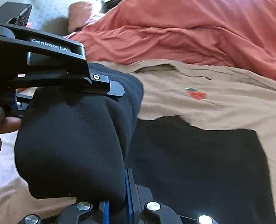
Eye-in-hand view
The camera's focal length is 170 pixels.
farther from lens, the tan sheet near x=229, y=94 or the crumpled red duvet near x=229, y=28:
The crumpled red duvet.
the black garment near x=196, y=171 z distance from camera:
21 centimetres.
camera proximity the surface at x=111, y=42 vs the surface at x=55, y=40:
The surface at x=55, y=40.
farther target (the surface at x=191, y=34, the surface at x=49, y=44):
The surface at x=191, y=34.
